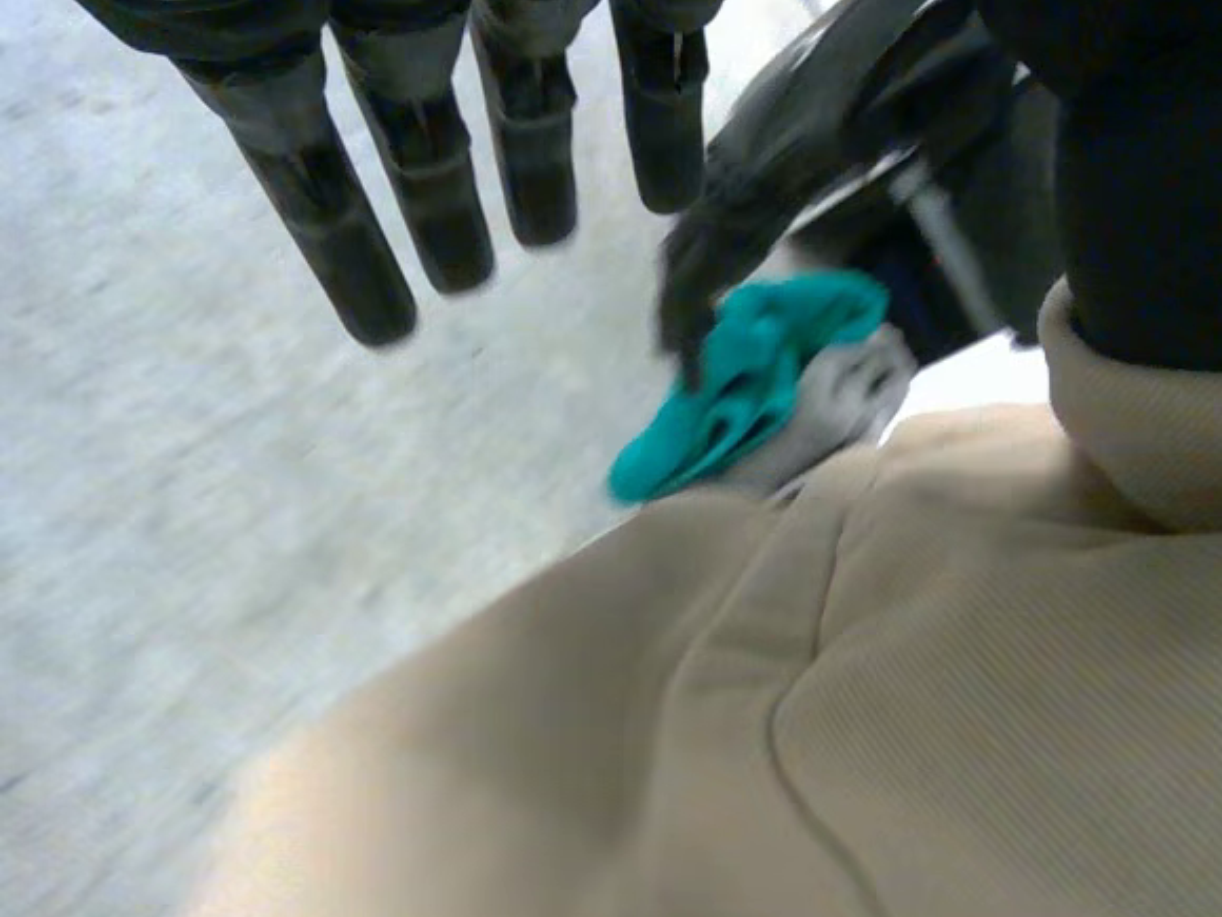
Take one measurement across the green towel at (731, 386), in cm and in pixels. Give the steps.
Physical span ≈ 23.1 cm
Endpoints: (623, 500), (840, 273)
Span in the image = √((840 - 623)² + (500 - 273)²) = 314 px
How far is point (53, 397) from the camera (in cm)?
61.7
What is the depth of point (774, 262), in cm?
162.4
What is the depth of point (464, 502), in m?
0.86
